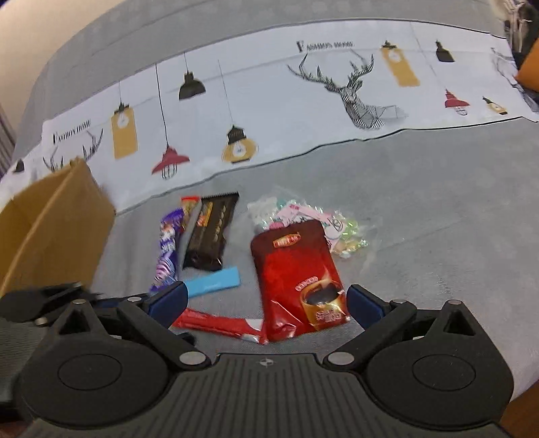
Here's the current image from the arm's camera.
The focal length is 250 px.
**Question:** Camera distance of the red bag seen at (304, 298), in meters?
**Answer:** 0.215

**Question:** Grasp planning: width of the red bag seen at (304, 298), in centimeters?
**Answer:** 7.3

